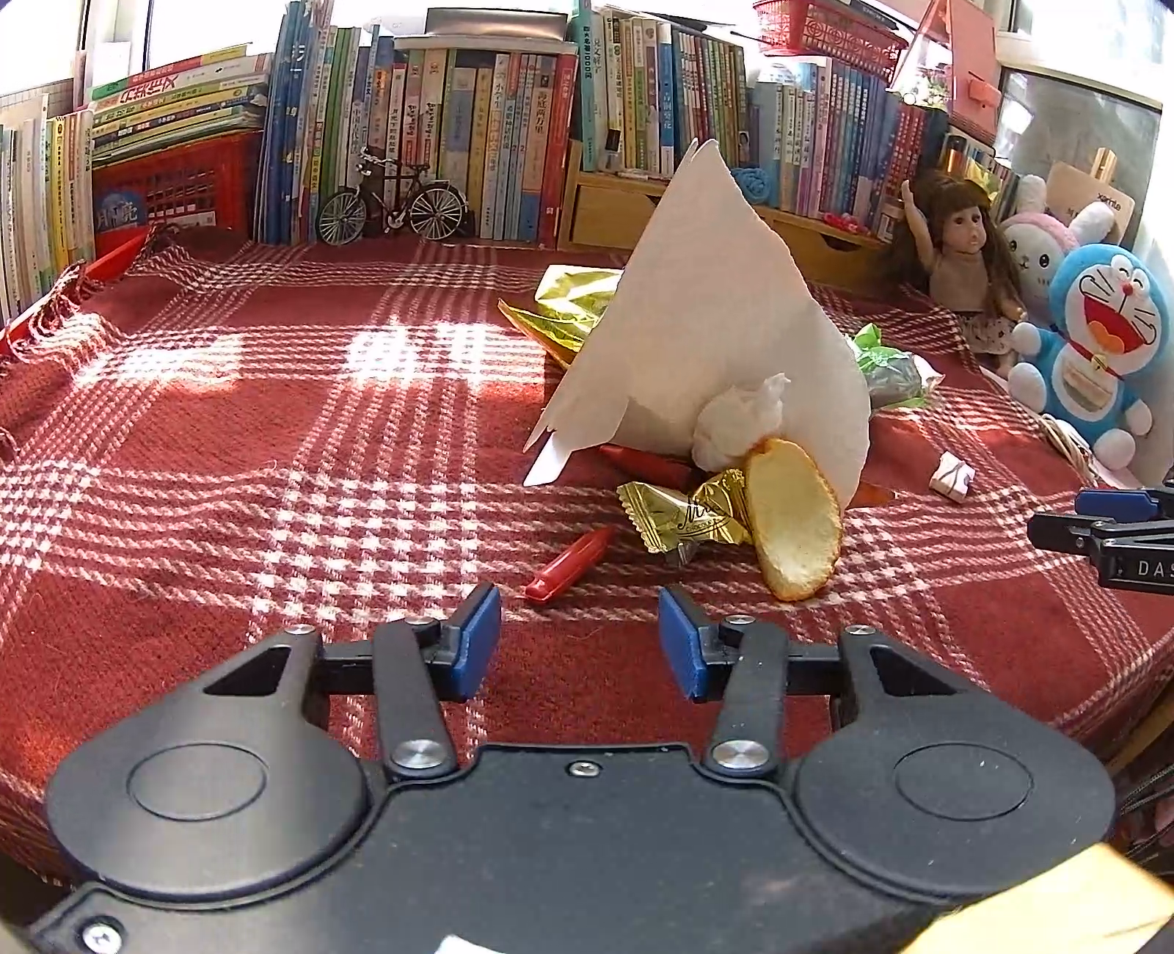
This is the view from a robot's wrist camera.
- If the curved yellow fruit peel were nudged slightly to the left from the camera's view, would the curved yellow fruit peel and the small red wrapper at column 569, row 567 end up further apart or closer together?
- Closer together.
- In a mirrored copy of this image, which would be further left, the small red wrapper at column 569, row 567 or the curved yellow fruit peel?
- The curved yellow fruit peel.
- If the robot must leave behind whichever item appears nearer the bottom of the photo, which of the crumpled white tissue or the small red wrapper at column 569, row 567 does it take?
- The crumpled white tissue.
